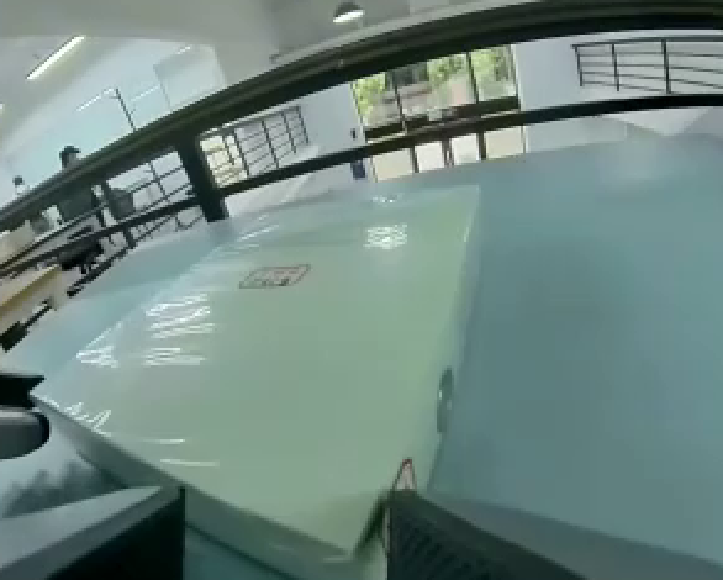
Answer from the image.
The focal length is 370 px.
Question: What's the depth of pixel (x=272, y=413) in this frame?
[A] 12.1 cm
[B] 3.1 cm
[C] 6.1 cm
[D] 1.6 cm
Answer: A

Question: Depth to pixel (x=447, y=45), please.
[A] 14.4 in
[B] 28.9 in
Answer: B

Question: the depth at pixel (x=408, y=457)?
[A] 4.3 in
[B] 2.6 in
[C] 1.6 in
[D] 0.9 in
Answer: A

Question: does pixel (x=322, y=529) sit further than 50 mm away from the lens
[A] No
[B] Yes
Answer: B

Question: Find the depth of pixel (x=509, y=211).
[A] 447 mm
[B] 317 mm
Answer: A

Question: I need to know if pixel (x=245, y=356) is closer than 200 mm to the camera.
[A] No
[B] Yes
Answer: B

